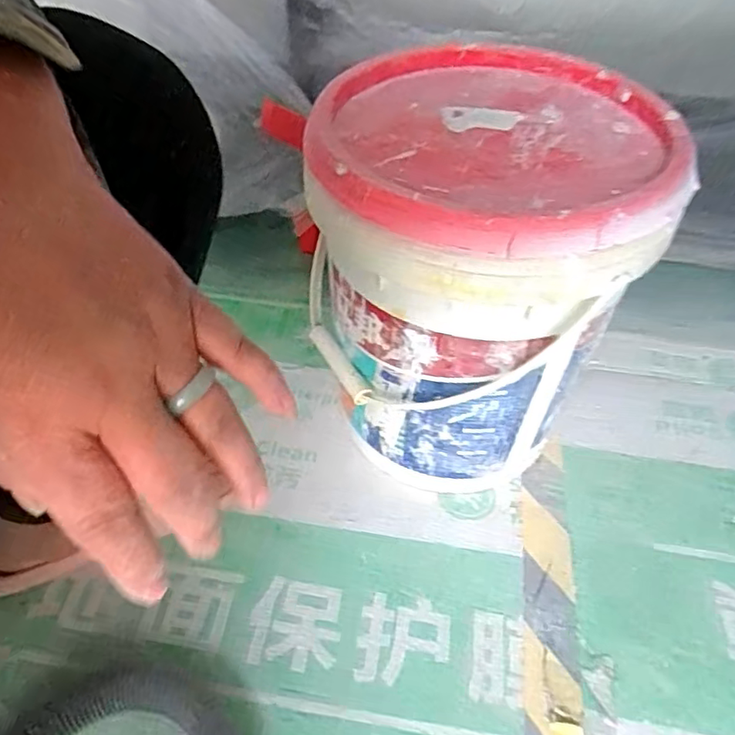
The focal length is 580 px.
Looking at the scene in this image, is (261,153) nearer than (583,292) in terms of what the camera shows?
No

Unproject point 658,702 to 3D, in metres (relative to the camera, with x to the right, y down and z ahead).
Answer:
(0.248, 0.286, 0.496)

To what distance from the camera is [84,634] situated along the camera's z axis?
0.53 meters

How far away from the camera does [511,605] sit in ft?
1.82

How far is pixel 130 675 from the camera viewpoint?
48.2 centimetres

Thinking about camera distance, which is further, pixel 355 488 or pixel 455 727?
pixel 355 488

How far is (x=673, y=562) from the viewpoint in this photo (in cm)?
58.7

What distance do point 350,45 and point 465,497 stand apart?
19.90 inches

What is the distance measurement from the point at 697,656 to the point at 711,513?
162 millimetres

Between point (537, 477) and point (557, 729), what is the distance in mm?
243

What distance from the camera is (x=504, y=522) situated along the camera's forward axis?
2.015 ft

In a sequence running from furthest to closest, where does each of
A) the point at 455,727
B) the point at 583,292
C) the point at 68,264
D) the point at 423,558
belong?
1. the point at 423,558
2. the point at 455,727
3. the point at 583,292
4. the point at 68,264

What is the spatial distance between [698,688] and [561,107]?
514 mm

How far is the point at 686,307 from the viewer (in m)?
0.82

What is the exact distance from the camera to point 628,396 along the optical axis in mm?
721

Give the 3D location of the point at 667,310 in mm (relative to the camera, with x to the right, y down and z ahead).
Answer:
(418, -79, 811)

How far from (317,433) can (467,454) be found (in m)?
0.20

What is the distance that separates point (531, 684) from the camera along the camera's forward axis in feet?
1.67

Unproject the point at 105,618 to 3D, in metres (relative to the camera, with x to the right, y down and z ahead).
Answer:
(-0.244, 0.234, 0.539)

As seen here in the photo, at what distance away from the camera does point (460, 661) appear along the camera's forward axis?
52.0 centimetres

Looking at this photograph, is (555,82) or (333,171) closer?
(333,171)

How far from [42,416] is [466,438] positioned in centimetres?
42.8

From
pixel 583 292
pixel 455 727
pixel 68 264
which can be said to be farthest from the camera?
pixel 455 727
